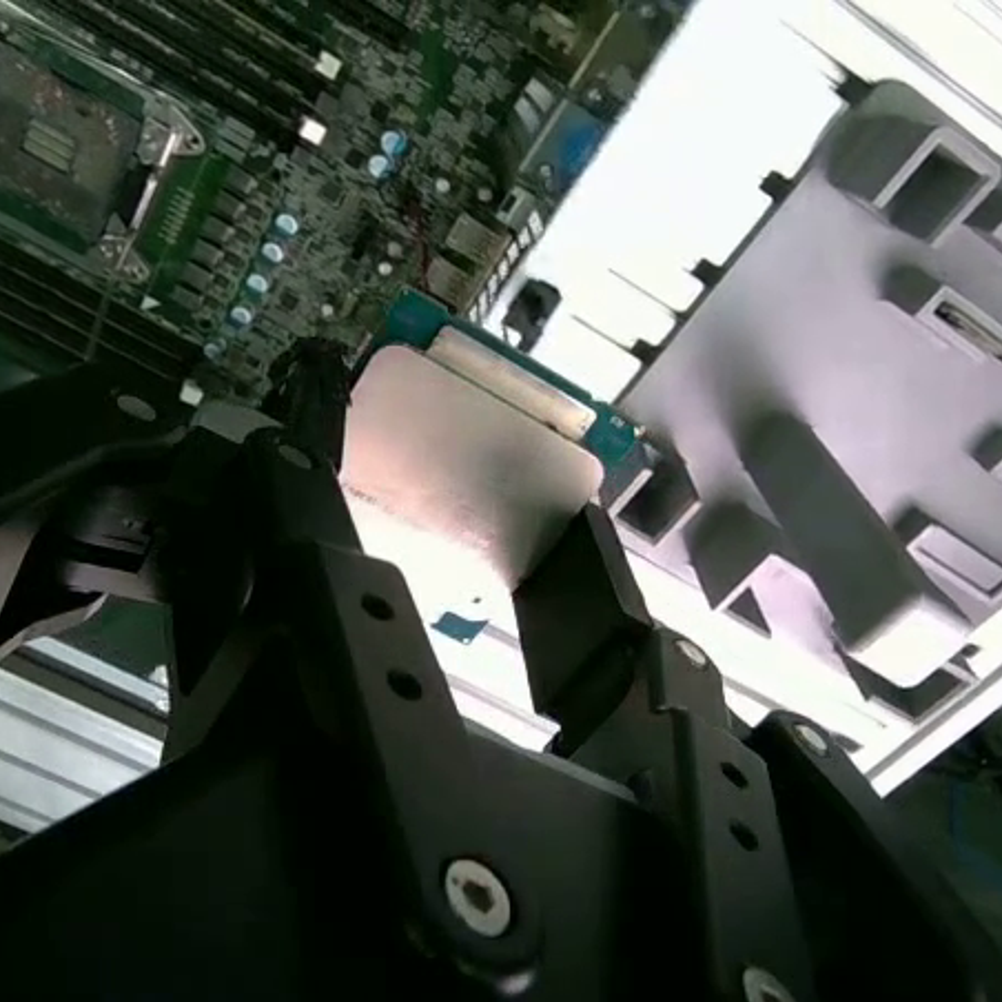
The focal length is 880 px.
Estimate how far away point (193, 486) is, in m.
0.109
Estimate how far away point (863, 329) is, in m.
0.357
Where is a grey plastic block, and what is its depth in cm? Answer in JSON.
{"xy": [896, 621], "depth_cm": 26.2}
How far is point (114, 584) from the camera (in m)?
0.108
